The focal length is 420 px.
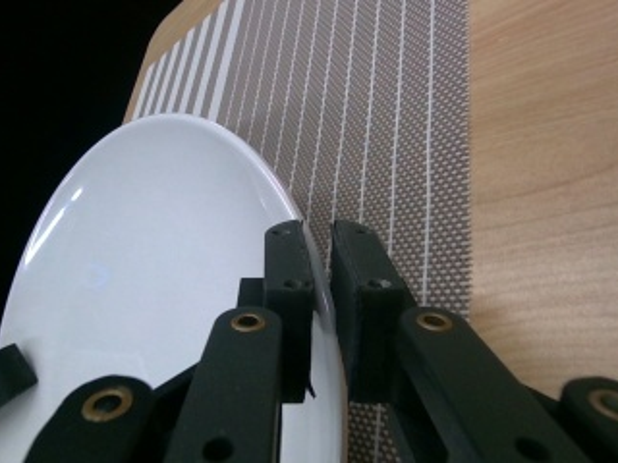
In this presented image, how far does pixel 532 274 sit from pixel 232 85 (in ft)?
0.672

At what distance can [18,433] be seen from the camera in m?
0.191

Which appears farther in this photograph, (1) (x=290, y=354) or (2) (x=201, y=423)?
(1) (x=290, y=354)

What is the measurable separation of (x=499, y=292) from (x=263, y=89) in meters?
0.166

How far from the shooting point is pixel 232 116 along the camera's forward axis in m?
0.240

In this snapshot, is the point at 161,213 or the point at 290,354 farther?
the point at 161,213

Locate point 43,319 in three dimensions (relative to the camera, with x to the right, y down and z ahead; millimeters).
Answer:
(-135, 45, 204)

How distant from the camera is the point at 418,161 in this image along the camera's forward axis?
0.142 meters

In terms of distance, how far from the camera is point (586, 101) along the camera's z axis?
11.3cm

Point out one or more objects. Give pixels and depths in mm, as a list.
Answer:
- plate (155,251): 186 mm
- placemat (377,107): 163 mm

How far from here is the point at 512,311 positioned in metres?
0.107

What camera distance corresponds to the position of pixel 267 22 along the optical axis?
0.250 m

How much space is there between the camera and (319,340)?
0.084 meters

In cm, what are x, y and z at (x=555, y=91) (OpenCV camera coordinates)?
(6.7, -3.8, 11.9)

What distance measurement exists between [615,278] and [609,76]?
0.174 ft

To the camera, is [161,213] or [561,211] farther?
[161,213]

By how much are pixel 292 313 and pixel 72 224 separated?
0.578 feet

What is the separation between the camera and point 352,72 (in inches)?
7.09
